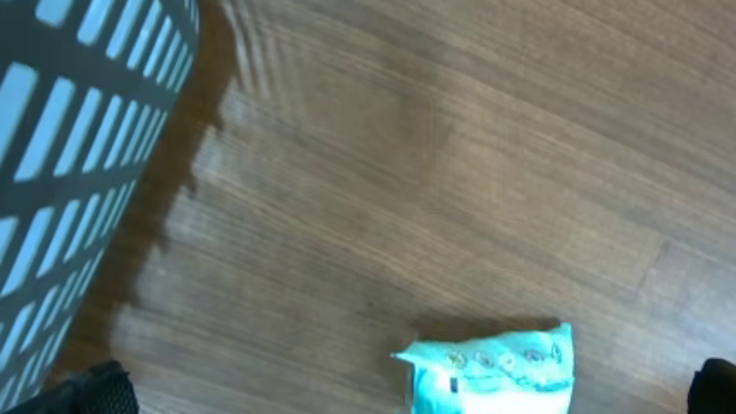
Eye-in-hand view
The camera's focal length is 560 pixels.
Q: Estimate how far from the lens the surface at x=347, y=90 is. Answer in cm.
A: ~33.4 cm
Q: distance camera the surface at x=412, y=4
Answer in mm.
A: ~334 mm
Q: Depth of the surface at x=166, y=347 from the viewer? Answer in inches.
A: ~13.2 in
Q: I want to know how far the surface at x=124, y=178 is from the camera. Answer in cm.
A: ~25.9 cm
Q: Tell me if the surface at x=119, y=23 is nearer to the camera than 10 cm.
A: no
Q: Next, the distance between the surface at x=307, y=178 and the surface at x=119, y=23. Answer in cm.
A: ~18.3 cm
